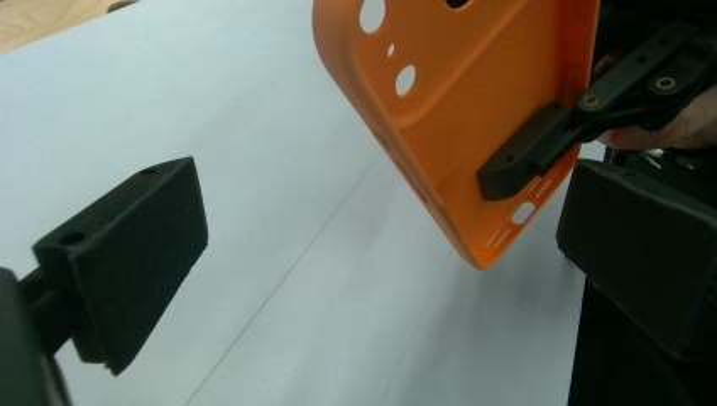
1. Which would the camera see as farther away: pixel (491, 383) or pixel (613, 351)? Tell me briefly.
Pixel (613, 351), by depth.
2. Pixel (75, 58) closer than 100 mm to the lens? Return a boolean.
False
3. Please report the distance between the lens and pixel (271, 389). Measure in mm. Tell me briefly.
About 204 mm from the camera.
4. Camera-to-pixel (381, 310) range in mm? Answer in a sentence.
It's 245 mm away.
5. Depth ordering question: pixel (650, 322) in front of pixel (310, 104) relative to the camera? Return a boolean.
True
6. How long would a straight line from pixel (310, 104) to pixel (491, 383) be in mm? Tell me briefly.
About 269 mm apart.
